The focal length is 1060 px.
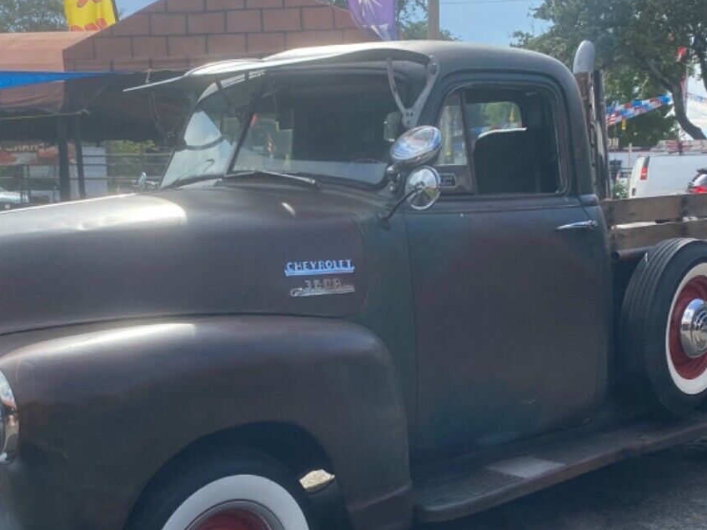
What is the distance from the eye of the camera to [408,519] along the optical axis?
374 centimetres

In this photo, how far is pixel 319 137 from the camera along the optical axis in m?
4.41

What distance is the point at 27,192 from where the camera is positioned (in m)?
20.1

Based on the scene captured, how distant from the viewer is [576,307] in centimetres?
469

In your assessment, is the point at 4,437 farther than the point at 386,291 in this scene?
No

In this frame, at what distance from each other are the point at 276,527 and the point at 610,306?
2.19 metres

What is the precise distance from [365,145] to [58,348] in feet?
5.91

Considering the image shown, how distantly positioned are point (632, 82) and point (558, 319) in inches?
1507

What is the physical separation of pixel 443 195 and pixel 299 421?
1294mm

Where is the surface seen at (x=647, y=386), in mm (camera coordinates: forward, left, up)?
(4889, -1346, -560)

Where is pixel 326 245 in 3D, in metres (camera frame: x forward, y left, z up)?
(3.74, 0.10, 0.07)

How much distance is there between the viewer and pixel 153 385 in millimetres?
2965

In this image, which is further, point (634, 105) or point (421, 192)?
point (634, 105)

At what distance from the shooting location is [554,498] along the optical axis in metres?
5.38

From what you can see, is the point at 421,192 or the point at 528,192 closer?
the point at 421,192

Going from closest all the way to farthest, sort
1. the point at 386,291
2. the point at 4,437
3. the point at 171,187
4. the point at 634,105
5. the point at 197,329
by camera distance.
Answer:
the point at 4,437
the point at 197,329
the point at 386,291
the point at 171,187
the point at 634,105

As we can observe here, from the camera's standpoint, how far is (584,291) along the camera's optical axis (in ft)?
15.5

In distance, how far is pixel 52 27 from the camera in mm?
48371

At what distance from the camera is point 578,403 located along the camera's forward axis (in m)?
4.74

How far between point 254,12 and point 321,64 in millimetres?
6950

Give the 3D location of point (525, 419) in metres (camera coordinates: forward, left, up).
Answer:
(4.48, -0.73, -0.66)

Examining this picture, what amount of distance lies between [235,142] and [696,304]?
224 cm

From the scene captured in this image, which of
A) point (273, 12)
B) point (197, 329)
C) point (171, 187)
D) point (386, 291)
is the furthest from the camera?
point (273, 12)
